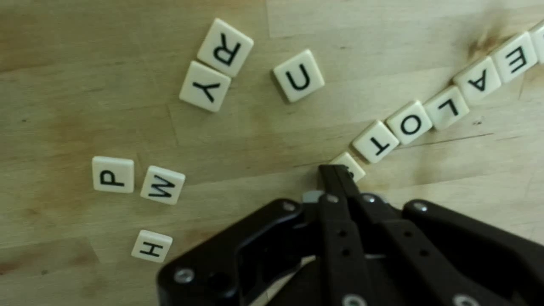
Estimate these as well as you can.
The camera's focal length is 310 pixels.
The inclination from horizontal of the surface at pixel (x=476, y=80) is 2°.
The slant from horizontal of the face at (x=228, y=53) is 1°.
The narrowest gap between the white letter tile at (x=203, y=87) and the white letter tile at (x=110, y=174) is 1.7 inches.
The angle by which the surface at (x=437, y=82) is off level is 0°.
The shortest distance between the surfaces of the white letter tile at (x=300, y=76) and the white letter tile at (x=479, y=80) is 2.6 inches.
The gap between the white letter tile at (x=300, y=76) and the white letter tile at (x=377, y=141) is 1.4 inches.
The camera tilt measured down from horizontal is 61°.
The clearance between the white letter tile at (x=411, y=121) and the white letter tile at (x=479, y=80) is 0.7 inches.
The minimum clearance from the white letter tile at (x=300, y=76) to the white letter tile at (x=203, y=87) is 0.8 inches.
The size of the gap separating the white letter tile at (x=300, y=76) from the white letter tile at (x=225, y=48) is 0.5 inches.
